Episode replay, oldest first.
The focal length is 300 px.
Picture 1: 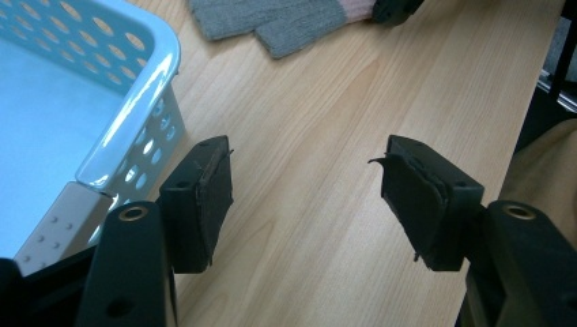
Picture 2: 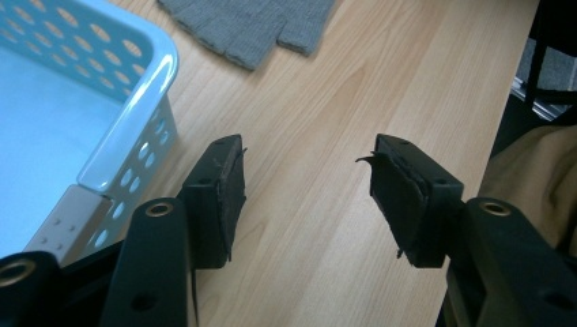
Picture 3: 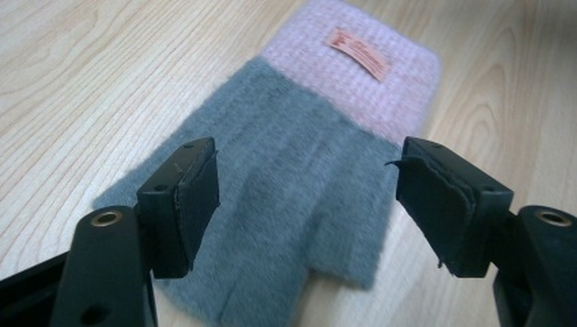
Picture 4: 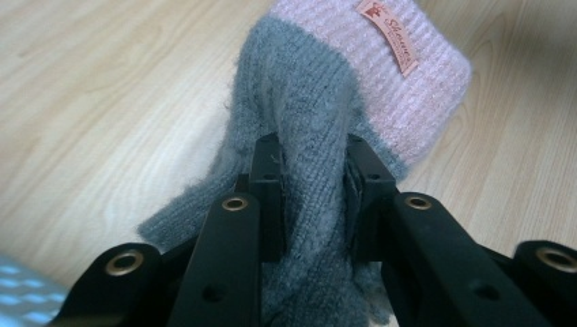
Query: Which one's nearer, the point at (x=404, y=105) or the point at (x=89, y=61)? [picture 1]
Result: The point at (x=89, y=61).
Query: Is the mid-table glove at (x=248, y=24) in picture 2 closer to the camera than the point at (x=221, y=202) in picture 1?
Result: No.
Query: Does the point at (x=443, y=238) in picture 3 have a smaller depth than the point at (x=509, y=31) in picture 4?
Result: Yes.
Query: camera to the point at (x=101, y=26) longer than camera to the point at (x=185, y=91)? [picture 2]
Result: No.
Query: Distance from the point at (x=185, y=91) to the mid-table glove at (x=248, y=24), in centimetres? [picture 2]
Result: About 7.1 cm.
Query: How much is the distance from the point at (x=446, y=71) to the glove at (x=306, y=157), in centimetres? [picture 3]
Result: About 12.3 cm.
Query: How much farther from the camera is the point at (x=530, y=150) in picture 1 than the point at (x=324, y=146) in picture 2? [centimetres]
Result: 7.3 cm.
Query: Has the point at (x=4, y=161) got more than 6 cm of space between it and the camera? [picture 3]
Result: Yes.
